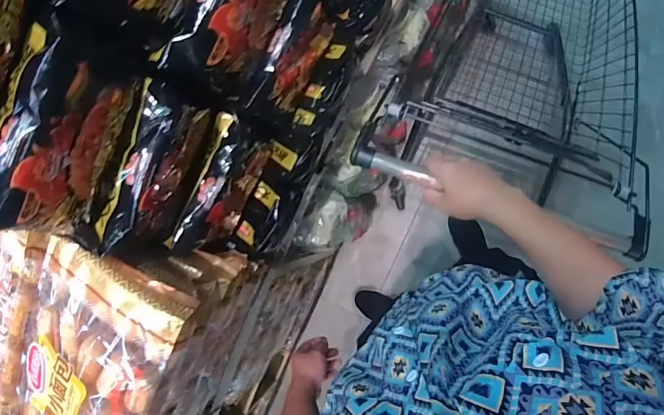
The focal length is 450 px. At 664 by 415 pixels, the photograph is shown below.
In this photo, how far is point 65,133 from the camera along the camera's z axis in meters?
0.328

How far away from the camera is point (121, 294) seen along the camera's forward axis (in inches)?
16.66

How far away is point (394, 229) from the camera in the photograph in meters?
1.458

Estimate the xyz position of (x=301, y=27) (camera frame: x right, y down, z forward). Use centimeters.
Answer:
(-4.4, -23.5, 55.2)

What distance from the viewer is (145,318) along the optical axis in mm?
425

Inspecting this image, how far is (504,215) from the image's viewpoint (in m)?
0.493

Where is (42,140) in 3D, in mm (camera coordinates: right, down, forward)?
(-243, -47, 310)

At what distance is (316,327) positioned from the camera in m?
1.450

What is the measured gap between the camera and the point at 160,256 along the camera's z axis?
1.822 feet

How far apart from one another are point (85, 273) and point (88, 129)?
6.47 inches

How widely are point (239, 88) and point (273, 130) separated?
0.385 ft

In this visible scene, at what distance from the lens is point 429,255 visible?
1452mm

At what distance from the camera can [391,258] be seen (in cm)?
145.4

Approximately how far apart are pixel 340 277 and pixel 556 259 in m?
1.062

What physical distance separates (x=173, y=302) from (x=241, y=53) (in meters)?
0.287

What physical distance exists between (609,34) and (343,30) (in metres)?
0.624

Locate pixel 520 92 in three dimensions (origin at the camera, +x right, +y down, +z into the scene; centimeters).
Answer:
(47.7, -28.7, 102.8)
